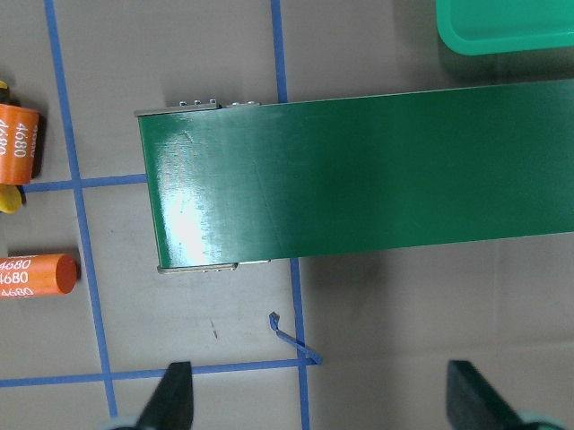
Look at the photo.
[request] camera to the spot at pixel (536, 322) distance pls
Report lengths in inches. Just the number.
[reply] 20.0
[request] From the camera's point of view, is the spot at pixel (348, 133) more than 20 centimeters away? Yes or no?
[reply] yes
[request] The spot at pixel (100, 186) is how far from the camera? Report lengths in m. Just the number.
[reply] 0.476
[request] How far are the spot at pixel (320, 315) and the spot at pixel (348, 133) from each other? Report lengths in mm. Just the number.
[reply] 227
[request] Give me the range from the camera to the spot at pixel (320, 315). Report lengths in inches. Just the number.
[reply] 19.8
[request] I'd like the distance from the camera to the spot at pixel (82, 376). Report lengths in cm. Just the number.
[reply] 51.3
